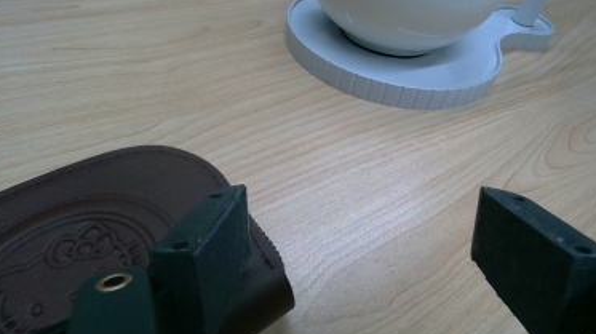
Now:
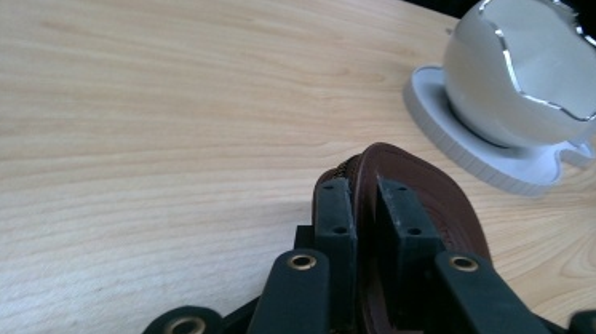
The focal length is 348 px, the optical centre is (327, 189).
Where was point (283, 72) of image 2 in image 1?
[111, 55]
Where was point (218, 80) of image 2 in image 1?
[8, 91]
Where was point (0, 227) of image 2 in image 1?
out of view
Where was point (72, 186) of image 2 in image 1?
out of view
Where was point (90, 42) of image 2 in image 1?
out of view
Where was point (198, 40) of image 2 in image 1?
out of view
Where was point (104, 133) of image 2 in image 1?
out of view
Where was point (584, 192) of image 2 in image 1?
[544, 79]
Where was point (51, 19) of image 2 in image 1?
out of view
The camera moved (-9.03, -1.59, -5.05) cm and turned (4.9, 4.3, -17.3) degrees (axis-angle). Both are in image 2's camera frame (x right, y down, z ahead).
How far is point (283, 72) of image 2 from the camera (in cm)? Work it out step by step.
In image 1: (111, 55)
Lens distortion: small
Without the rotation = (111, 55) rotated by (-4.9, -4.3, 17.3) degrees = (129, 21)
Shift in x = 129 - 283 = -154 px
Pixels from centre = 129 - 327 = -198 px
Depth = (focal length × move right - pixels from centre × move ahead) / shift = (348 × (-9.03) - (-198) × (-5.05)) / (-154) = (-3142.44 - 999.9) / (-154) = -4142.34 / (-154) = 26.9 cm
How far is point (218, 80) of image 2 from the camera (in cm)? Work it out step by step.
In image 1: (8, 91)
Lens distortion: small
Without the rotation = (8, 91) rotated by (-4.9, -4.3, 17.3) degrees = (11, 19)
Shift in x = 11 - 218 = -207 px
Pixels from centre = 11 - 327 = -316 px
Depth = (focal length × move right - pixels from centre × move ahead) / shift = (348 × (-9.03) - (-316) × (-5.05)) / (-207) = (-3142.44 - 1595.8) / (-207) = -4738.24 / (-207) = 22.9 cm
